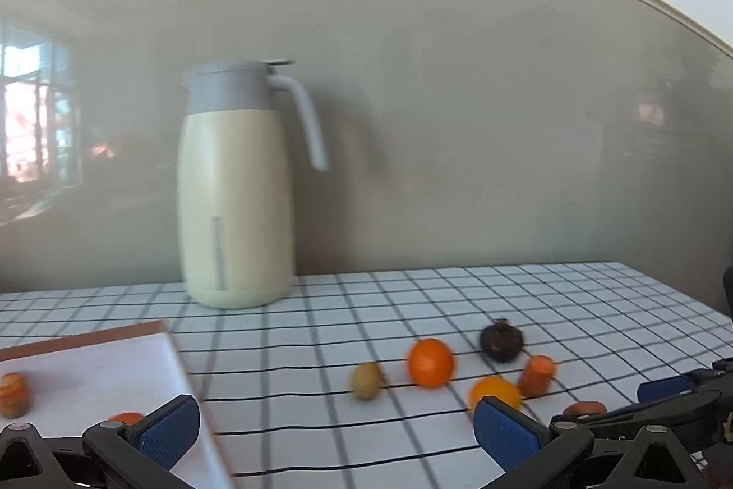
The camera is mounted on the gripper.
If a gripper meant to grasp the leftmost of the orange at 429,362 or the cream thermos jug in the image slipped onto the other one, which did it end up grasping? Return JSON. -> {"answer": "the orange"}
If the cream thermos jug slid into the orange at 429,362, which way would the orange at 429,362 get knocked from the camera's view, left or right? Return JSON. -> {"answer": "right"}
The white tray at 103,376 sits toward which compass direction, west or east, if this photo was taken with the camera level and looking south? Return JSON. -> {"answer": "east"}
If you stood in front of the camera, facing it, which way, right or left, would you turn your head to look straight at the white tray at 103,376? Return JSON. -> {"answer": "right"}
